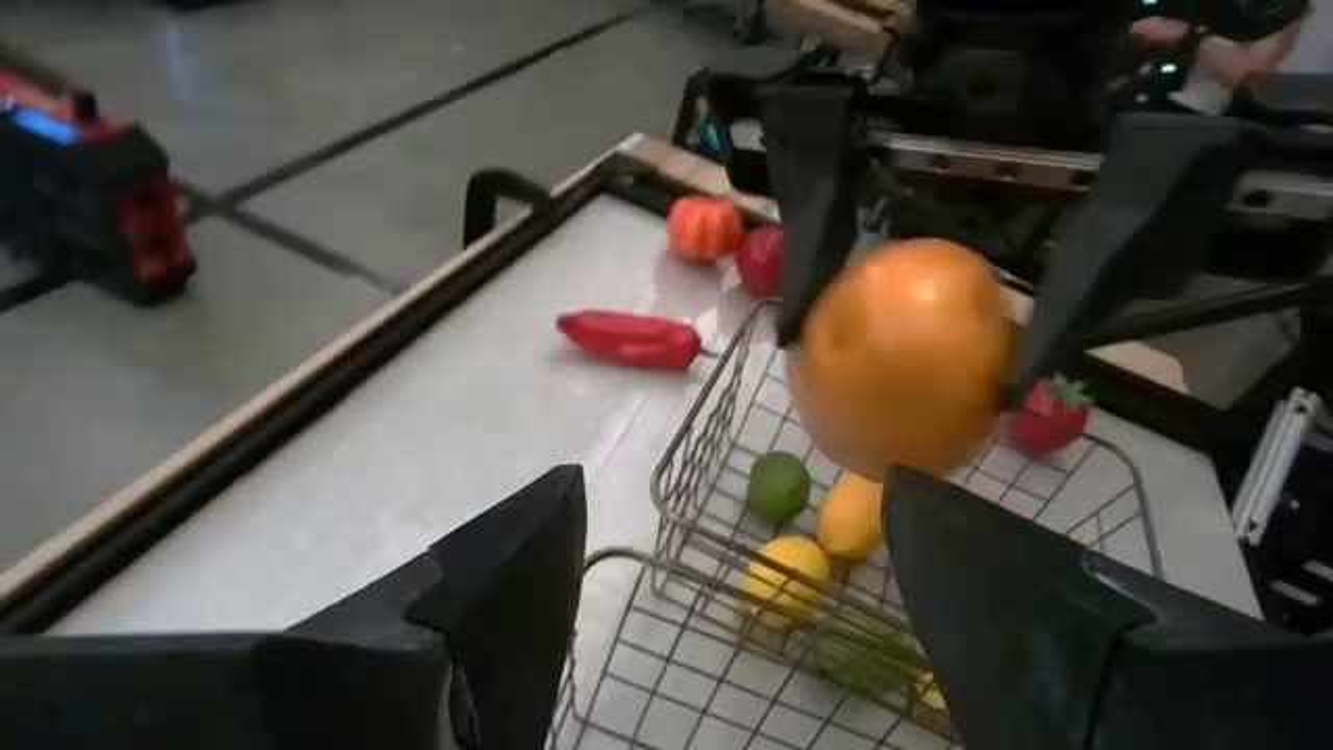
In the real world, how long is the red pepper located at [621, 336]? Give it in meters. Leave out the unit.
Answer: 0.119
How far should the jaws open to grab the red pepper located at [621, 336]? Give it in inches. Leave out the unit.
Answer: 1.7
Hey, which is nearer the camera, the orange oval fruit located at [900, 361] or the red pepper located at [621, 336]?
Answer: orange oval fruit
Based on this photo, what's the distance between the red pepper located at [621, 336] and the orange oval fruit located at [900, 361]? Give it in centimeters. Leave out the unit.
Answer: 43.1
